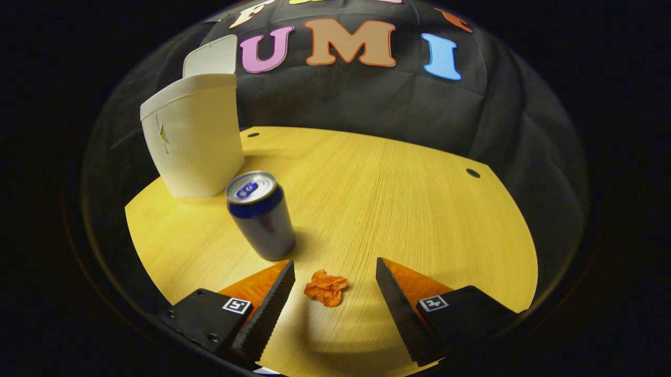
> how far away is the surface at (313, 206) from the camera in this shot
27.7cm
> does the surface at (275, 222) sit closer to the lens than the surface at (303, 207) does
yep
> Which object lies further away from the lens, the surface at (300, 300) or the surface at (295, 93)?
the surface at (295, 93)
> Would you say the surface at (455, 106) is behind the surface at (241, 210), depth-wise, from the camera's view?
yep
> how far is it the surface at (300, 300) to the surface at (275, 222)
10.0cm
> Can you estimate how far the surface at (295, 93) is from the surface at (455, 106)?
68.3cm
